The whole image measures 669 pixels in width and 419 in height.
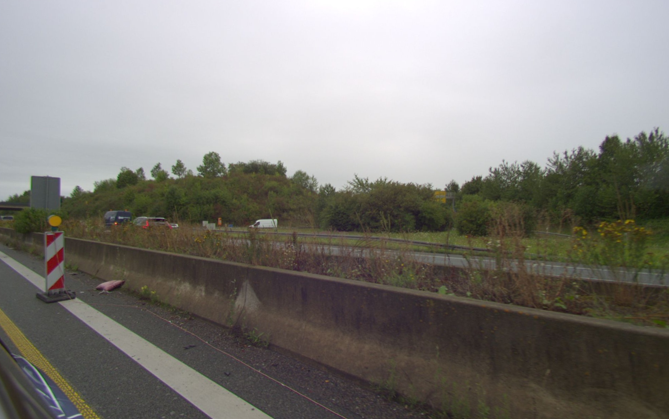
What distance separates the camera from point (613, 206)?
136 feet

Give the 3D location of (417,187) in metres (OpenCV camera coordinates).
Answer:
(12.71, -2.99, 50.59)

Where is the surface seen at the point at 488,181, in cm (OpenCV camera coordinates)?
(3391, -562, 7478)

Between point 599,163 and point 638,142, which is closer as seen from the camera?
point 638,142

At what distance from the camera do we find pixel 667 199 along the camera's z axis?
126 ft

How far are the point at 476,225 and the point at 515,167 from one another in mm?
45699

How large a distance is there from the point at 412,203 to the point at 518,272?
98.4 feet

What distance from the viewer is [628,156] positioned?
145ft

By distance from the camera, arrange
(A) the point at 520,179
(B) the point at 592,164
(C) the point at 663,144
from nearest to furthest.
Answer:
(C) the point at 663,144 → (B) the point at 592,164 → (A) the point at 520,179

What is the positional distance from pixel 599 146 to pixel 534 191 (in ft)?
34.1

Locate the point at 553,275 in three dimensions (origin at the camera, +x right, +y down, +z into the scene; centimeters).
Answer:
(700, 199, 1103)

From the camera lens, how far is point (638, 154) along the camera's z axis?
41.8 metres

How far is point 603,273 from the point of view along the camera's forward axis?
336 cm

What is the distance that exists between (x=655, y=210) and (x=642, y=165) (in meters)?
5.13

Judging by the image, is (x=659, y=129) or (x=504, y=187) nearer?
(x=659, y=129)

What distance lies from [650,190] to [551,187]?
15.4 meters

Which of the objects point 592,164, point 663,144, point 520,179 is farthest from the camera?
point 520,179

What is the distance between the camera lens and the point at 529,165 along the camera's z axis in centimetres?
6467

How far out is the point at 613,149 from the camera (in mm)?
43133

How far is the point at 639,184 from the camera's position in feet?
139

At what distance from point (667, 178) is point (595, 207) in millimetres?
7730

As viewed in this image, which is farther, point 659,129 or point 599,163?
point 599,163

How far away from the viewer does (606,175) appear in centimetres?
4487
